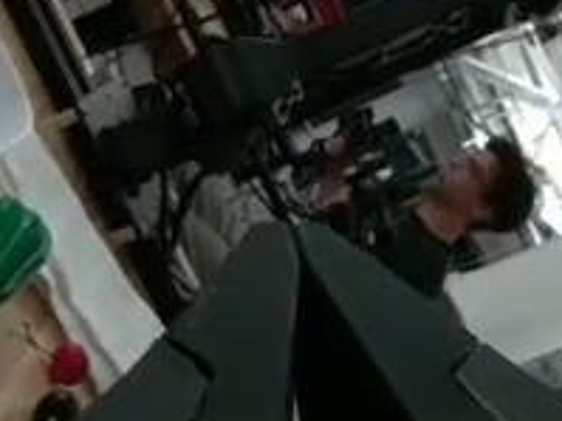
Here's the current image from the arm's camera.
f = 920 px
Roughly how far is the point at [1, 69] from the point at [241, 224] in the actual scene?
0.448 m.
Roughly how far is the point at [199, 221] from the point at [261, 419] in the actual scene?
0.756 m.
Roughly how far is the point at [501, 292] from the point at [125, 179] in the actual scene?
4.305 m.
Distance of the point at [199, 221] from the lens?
0.816 m.
